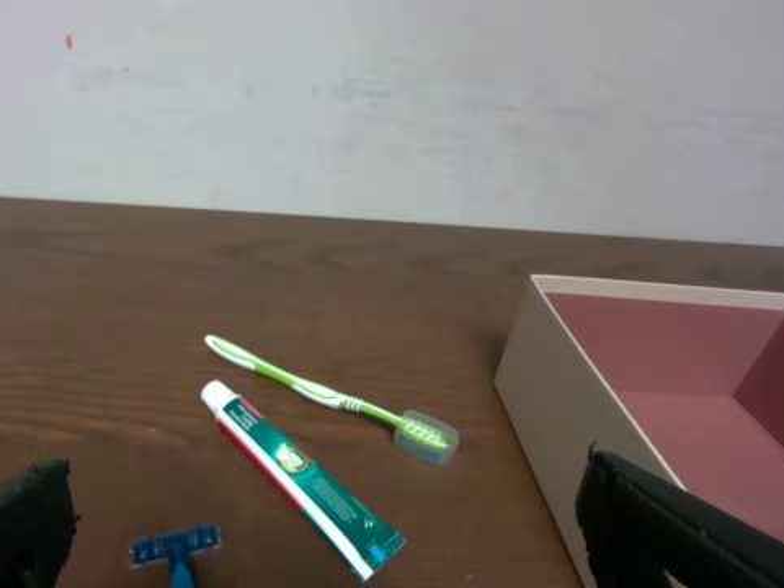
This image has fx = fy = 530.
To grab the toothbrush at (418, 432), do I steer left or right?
Right.
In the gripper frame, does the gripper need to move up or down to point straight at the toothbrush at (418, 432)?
Down.
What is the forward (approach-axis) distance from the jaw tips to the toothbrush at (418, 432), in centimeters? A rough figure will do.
18 cm.
